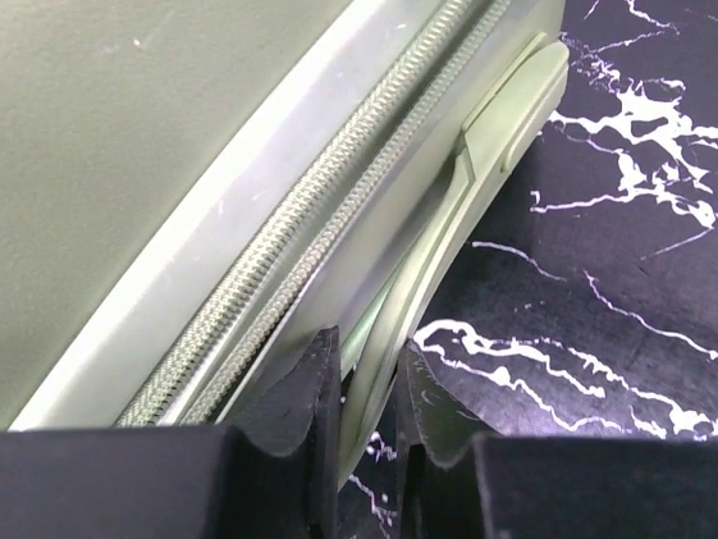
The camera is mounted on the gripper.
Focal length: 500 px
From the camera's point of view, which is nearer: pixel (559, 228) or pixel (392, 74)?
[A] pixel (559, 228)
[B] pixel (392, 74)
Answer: B
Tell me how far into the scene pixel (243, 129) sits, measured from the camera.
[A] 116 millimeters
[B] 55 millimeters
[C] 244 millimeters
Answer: A
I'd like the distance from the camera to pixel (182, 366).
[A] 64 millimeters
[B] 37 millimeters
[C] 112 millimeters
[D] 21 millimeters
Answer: C
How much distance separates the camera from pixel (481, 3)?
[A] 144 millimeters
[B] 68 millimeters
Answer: A
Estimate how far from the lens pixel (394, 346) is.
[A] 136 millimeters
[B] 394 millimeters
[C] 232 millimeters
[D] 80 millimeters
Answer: A
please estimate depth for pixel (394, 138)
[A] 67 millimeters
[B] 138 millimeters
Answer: B
